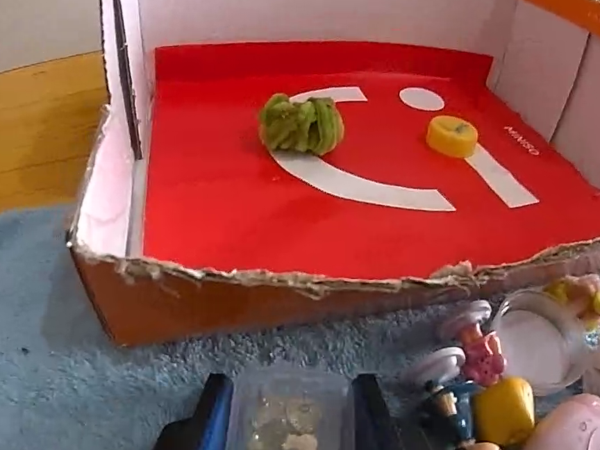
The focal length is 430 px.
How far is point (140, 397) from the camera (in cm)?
12.1
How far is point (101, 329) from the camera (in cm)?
13.5
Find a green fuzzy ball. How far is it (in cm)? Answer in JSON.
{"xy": [311, 124], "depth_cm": 19.1}
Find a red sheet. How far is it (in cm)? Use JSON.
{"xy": [222, 206], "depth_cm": 17.4}
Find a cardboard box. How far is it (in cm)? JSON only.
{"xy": [566, 58], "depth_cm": 21.4}
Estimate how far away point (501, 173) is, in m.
0.210
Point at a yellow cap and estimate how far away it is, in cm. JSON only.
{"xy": [454, 137], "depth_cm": 21.3}
